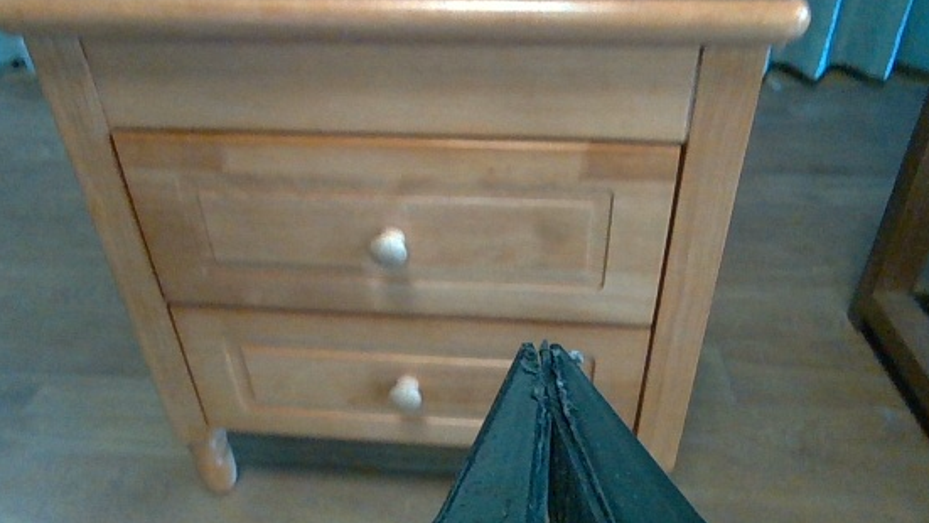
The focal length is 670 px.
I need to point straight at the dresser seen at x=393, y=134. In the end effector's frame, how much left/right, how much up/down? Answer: It's 5.7 centimetres left and 10.1 centimetres down.
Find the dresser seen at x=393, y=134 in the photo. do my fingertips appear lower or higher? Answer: The fingertips are lower in the photo.
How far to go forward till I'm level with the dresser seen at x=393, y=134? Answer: It's 31.4 centimetres.
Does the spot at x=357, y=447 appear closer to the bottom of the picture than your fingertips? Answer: Yes.
